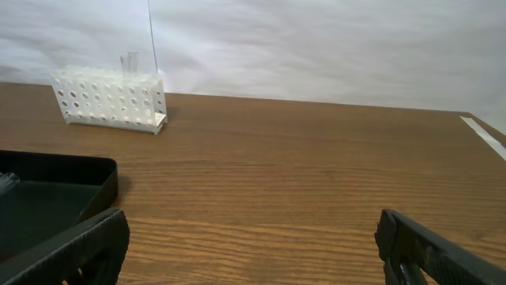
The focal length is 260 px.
Keeping the camera still, which direction would the rack @ 110,100 have to move to be centred left-to-right in the image? Answer left or right.
right
Must the tube @ 129,62 go left or right to be in the horizontal centre of the picture?
right
